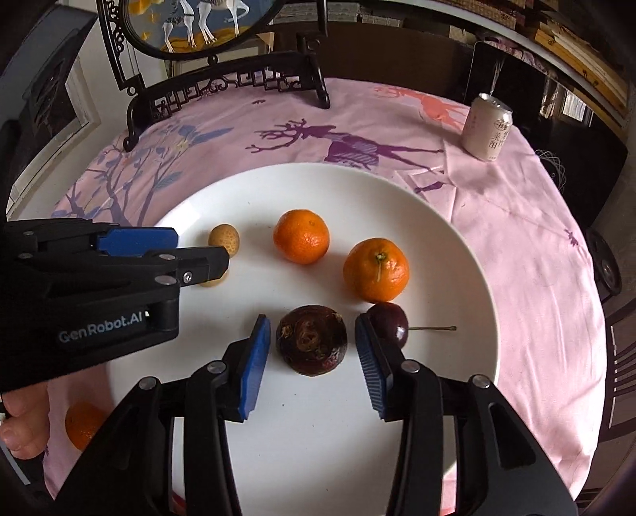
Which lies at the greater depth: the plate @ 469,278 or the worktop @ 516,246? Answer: The worktop
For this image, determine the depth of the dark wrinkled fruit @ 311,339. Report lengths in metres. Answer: Roughly 0.117 metres
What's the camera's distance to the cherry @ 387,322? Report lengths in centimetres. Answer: Roughly 12.4 centimetres
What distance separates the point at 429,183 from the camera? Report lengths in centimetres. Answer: Roughly 21.7 centimetres
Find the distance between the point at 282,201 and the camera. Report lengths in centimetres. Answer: Roughly 19.5 centimetres
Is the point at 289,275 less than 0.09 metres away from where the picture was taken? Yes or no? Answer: No
